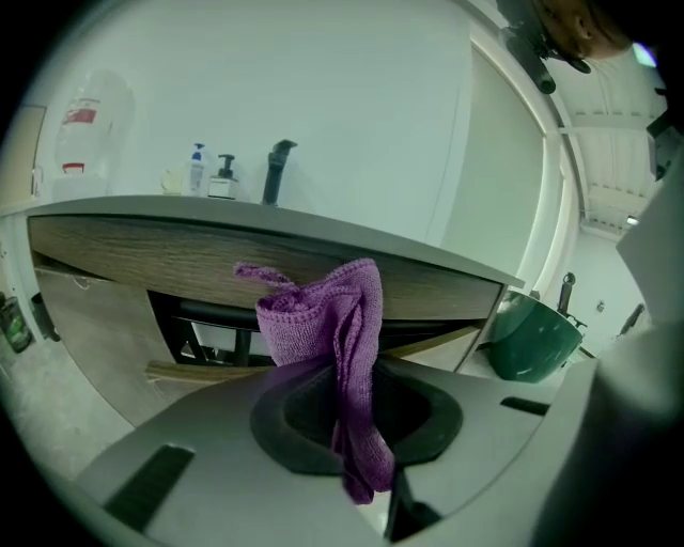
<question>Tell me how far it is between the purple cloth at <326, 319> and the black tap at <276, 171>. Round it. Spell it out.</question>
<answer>Forty-six centimetres</answer>
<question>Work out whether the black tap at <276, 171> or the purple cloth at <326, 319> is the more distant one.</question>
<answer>The black tap</answer>
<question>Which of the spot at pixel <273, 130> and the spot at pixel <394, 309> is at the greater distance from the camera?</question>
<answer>The spot at pixel <273, 130></answer>
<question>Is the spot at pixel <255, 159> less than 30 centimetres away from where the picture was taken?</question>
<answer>No</answer>
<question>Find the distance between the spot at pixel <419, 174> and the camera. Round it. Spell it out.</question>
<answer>Fifty-five centimetres</answer>
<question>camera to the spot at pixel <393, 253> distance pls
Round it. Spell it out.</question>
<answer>Eleven centimetres</answer>
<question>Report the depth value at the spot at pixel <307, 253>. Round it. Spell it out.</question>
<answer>Ten centimetres</answer>
